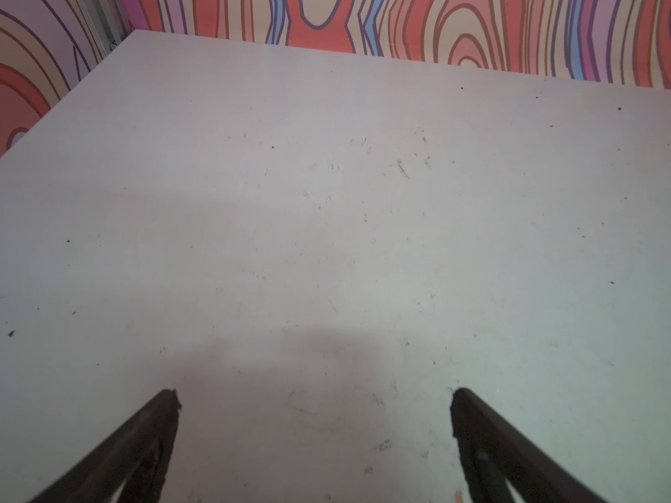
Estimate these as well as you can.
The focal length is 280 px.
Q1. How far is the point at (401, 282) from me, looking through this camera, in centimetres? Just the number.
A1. 17.8

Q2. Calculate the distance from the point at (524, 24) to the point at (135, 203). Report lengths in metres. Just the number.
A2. 0.487

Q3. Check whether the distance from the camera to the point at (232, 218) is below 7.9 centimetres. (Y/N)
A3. N

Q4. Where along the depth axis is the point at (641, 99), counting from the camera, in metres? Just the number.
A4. 0.372

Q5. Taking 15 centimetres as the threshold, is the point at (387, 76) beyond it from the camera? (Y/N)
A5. Y

